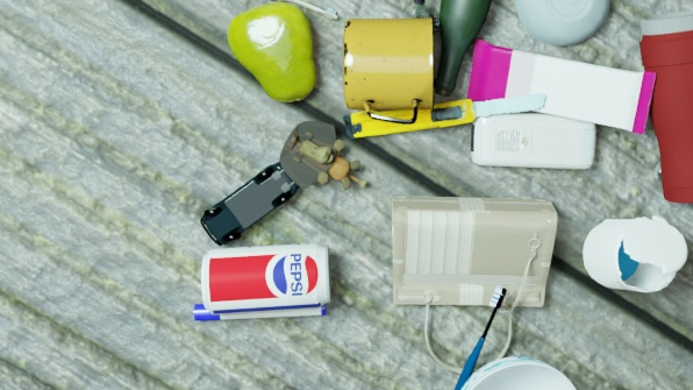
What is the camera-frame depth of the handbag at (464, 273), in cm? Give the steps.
Edge pixels: (447, 197), (447, 367)
Physical size parallel to the image plane ≈ 18.8 cm
Apparent size = 367 - 197 = 170 px
Focal length ≈ 1070 px
Depth = focal length × physical size / apparent size = 1070 × 18.8 / 170 = 118.3 cm
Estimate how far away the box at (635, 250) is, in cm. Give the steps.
Edge pixels: (582, 254), (688, 254)
Physical size parallel to the image plane ≈ 11.3 cm
Apparent size = 688 - 582 = 106 px
Depth = focal length × physical size / apparent size = 1070 × 11.3 / 106 = 114.1 cm
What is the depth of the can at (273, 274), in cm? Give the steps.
Edge pixels: (201, 281), (329, 275)
Physical size parallel to the image plane ≈ 13.8 cm
Apparent size = √((329 - 201)² + (281 - 275)²) = 128 px
Depth = focal length × physical size / apparent size = 1070 × 13.8 / 128 = 115.4 cm
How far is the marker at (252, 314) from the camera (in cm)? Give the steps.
Edge pixels: (192, 312), (327, 312)
Physical size parallel to the image plane ≈ 14.8 cm
Apparent size = 327 - 192 = 135 px
Depth = focal length × physical size / apparent size = 1070 × 14.8 / 135 = 117.3 cm
